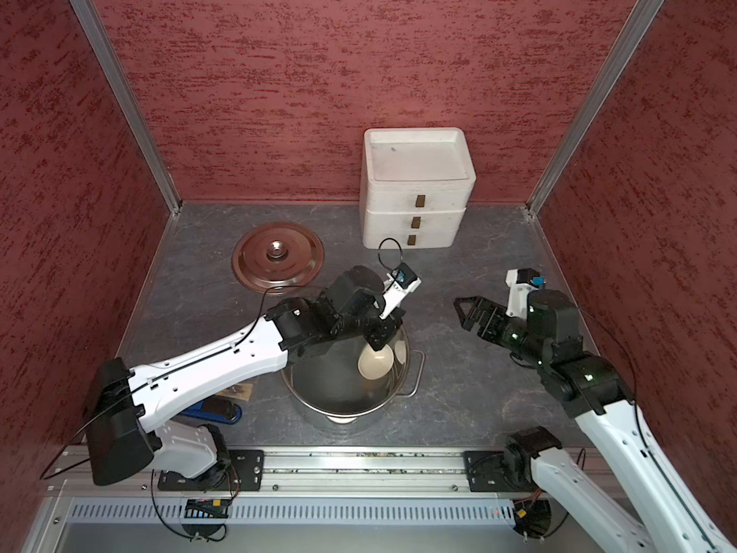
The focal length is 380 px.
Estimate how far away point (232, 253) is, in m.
1.10
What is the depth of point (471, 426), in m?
0.81
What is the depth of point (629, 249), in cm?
87.0
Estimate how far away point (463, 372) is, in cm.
89.0
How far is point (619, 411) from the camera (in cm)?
47.9
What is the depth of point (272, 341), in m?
0.49
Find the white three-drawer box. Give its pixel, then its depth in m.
(417, 185), 0.935 m
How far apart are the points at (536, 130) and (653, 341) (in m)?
0.60
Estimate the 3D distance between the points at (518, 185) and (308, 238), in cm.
70.4
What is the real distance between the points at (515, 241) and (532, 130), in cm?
32.5
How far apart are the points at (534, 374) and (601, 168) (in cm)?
54.9
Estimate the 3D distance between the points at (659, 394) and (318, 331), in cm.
78.5
